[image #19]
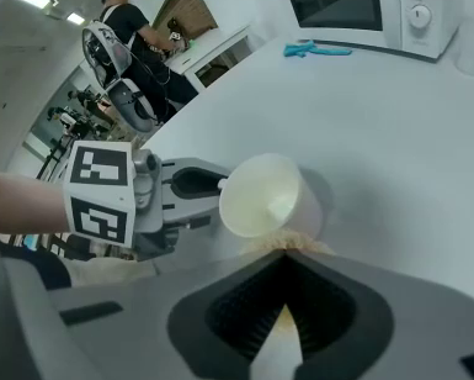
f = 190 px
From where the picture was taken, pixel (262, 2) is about 88.5 cm away.
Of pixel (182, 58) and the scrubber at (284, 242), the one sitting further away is pixel (182, 58).
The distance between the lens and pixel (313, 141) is 26.2 cm.
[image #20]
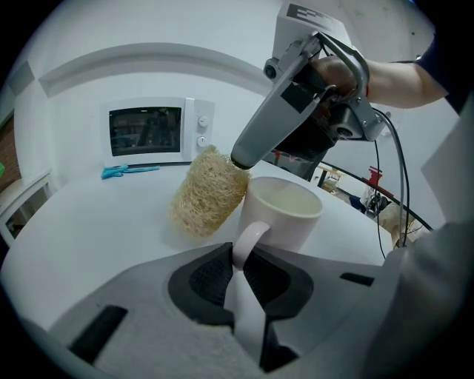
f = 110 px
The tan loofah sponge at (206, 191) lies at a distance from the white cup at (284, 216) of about 7.4 cm.
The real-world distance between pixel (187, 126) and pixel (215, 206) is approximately 37.4 cm.
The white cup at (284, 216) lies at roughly 9.5 cm from the camera.
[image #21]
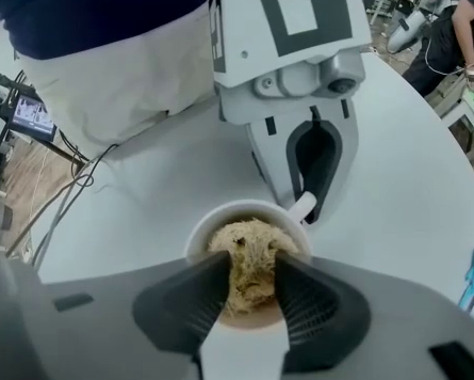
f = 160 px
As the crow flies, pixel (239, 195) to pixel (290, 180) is 8.7 cm.
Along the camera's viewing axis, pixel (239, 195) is 20.0 cm out.
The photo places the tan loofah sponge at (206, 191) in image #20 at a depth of 10.0 cm.
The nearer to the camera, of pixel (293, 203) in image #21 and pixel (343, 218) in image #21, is pixel (293, 203) in image #21.
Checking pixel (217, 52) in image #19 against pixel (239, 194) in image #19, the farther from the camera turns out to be pixel (217, 52) in image #19.
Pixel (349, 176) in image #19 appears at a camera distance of 20.7 cm.
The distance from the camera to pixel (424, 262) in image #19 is 12.3 cm.
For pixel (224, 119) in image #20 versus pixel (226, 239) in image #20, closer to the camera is pixel (226, 239) in image #20.
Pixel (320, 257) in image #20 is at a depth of 13.4 cm.
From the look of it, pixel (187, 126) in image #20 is 35.0 cm from the camera.
